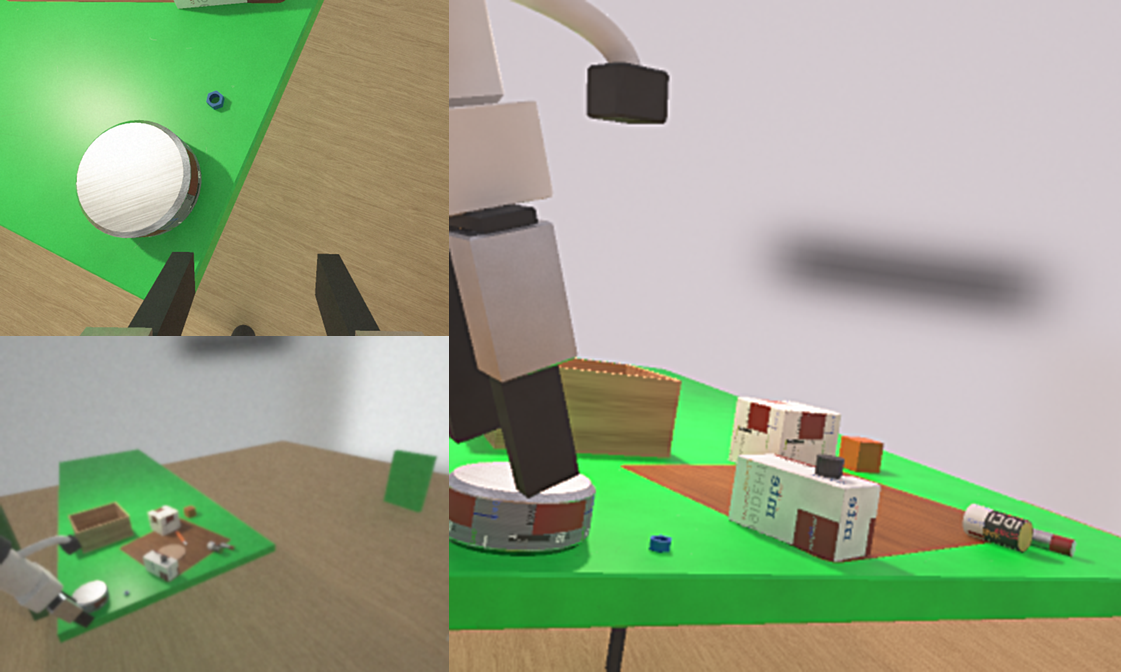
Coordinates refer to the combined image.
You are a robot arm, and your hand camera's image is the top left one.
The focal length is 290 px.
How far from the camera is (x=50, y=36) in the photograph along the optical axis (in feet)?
0.968

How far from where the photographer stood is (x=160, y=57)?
266mm

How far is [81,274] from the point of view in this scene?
124.2 centimetres

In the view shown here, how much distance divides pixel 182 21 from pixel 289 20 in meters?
0.097

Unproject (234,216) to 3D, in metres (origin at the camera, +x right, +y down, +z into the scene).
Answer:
(0.045, 0.194, 1.158)

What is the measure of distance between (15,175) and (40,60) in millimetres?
109

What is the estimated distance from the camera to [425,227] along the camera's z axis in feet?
3.272

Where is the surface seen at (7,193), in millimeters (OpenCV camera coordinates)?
(-182, 22, 269)

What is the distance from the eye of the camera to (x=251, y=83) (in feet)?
0.799

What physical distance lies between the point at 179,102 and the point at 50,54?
5.39 inches

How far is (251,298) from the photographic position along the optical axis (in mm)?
1082

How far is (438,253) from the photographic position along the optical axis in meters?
0.971

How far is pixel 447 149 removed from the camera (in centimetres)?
103.5

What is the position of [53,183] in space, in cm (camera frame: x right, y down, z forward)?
(-14.2, 1.4, 26.2)

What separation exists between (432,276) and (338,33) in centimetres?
105.0

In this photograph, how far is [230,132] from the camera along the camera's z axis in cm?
23.8
